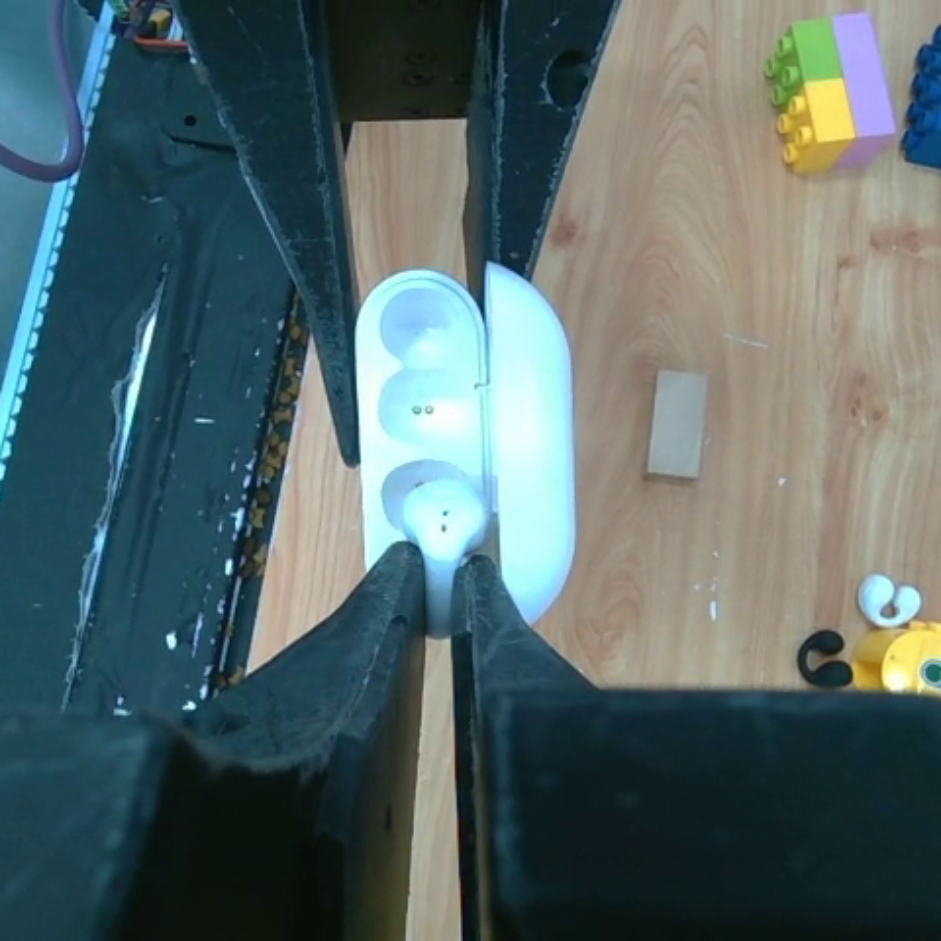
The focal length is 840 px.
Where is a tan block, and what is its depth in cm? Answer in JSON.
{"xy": [675, 424], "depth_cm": 39.5}
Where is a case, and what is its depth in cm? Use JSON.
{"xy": [465, 442], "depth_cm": 15.4}
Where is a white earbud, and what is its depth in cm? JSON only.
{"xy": [440, 528], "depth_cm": 15.0}
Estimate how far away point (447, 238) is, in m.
0.421
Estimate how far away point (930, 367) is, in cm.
41.2
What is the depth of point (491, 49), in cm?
13.7
